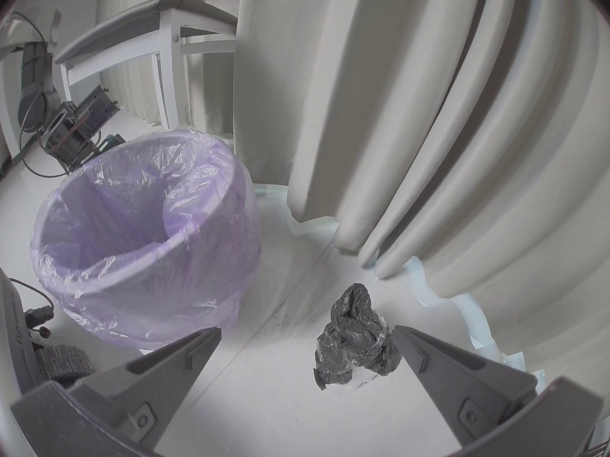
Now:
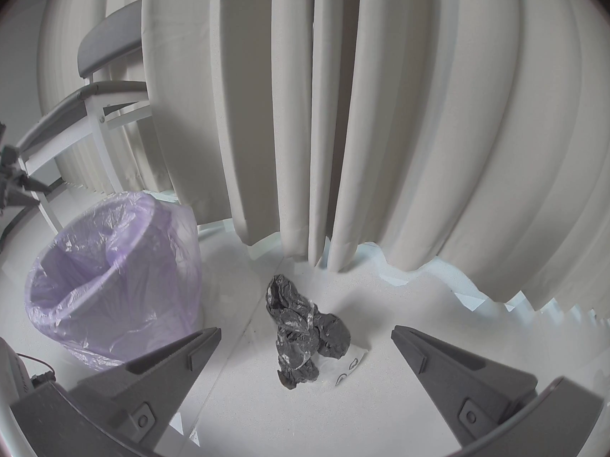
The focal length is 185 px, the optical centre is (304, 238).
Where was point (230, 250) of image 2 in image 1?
[274, 220]
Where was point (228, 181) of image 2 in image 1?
[303, 150]
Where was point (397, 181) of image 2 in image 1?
[469, 213]
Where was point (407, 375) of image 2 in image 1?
[412, 395]
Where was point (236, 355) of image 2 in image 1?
[263, 334]
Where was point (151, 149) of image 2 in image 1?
[210, 88]
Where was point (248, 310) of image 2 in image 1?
[284, 291]
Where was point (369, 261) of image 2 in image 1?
[407, 274]
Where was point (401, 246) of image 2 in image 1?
[446, 275]
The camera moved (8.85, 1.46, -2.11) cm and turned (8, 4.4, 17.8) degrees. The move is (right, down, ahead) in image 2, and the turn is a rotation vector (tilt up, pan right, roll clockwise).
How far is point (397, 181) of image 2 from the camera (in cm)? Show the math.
In image 1: (469, 213)
Lens distortion: too large to triangulate
Depth by eye ≈ 33.8 cm
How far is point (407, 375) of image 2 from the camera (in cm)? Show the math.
In image 1: (412, 395)
Lens distortion: too large to triangulate
Depth by eye ≈ 25.0 cm
